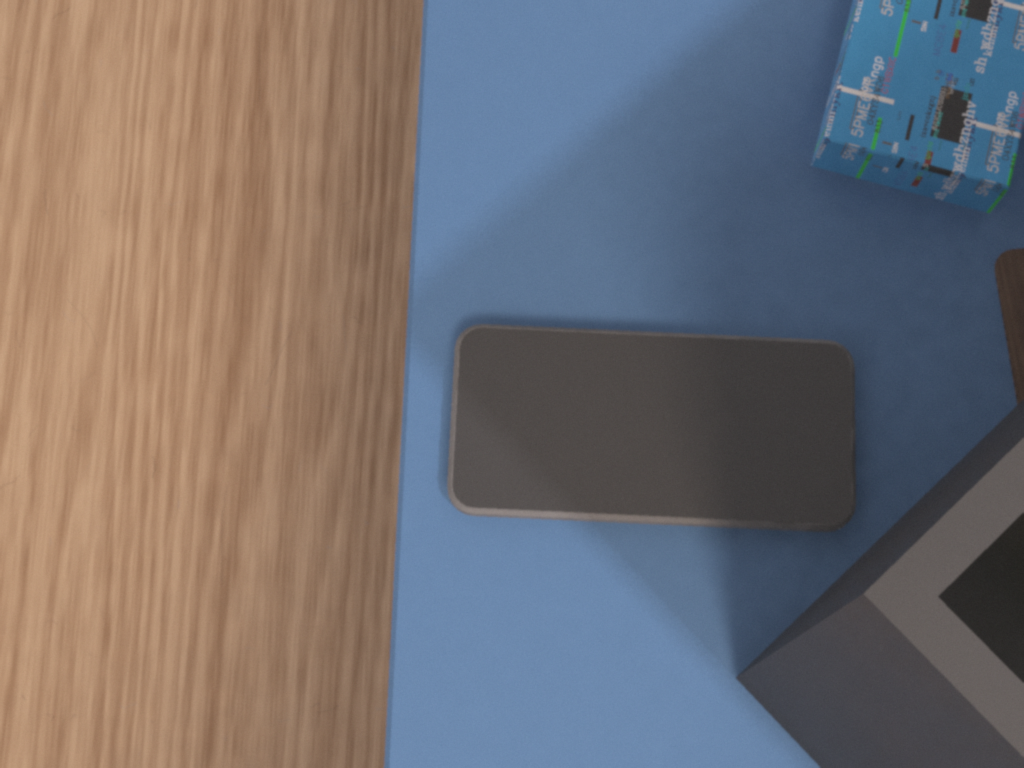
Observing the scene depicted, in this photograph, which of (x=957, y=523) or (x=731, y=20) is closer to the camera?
(x=957, y=523)

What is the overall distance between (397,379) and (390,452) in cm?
5.8

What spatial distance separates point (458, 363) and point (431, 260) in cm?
4.7

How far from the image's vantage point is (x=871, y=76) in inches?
26.05

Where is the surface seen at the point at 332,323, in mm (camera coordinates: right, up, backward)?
(-141, 47, -1328)

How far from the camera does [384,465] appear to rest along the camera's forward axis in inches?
51.14

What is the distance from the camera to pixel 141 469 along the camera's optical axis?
50.99 inches

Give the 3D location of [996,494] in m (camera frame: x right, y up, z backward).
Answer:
(0.121, -0.027, -0.421)

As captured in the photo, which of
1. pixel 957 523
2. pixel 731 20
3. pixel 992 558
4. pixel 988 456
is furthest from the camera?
pixel 731 20

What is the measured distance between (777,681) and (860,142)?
216 millimetres

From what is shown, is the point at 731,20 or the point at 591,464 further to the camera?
the point at 731,20

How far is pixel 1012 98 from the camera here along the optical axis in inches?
25.99

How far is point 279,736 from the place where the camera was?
4.083 ft

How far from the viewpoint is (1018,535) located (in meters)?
0.64

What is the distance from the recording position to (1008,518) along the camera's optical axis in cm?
42.0

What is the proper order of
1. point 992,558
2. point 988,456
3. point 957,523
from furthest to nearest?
1. point 992,558
2. point 988,456
3. point 957,523

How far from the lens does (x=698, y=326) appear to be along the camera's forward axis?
0.66 m

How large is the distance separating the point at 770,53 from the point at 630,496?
197 mm

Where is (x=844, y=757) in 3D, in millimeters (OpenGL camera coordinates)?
(112, -126, -571)

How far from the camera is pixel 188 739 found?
1.24 m

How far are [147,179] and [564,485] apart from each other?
810mm

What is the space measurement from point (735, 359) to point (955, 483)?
0.490 feet
